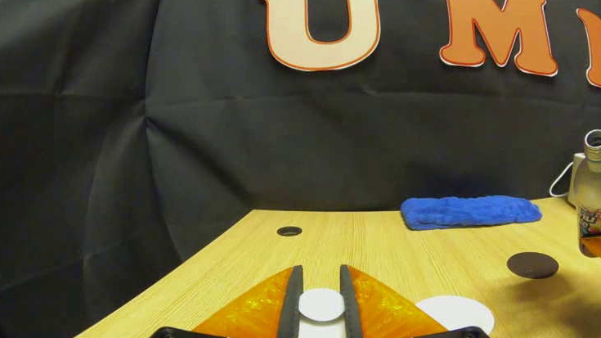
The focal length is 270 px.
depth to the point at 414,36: 51 centimetres
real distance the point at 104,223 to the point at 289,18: 71 centimetres
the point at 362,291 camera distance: 11 centimetres
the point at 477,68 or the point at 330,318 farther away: the point at 477,68
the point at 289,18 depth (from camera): 57 centimetres
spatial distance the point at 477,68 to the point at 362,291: 64 centimetres
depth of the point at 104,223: 46 centimetres
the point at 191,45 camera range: 60 centimetres
